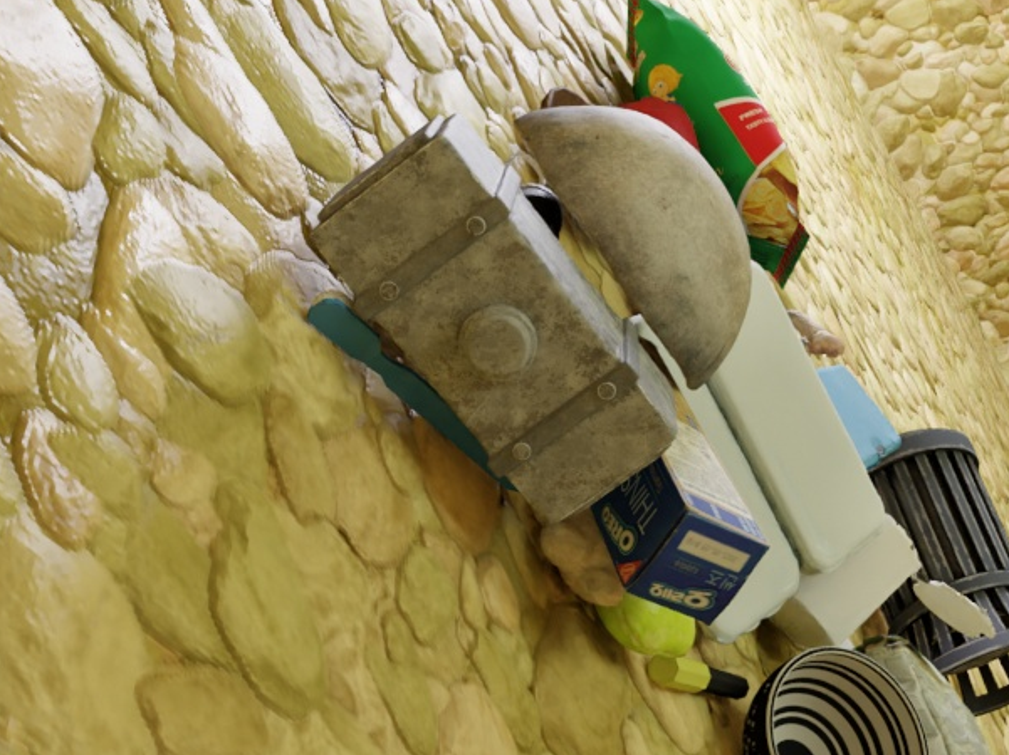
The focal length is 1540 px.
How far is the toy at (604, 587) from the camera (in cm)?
80.8
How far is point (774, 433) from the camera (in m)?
0.958
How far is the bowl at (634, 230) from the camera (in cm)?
85.7
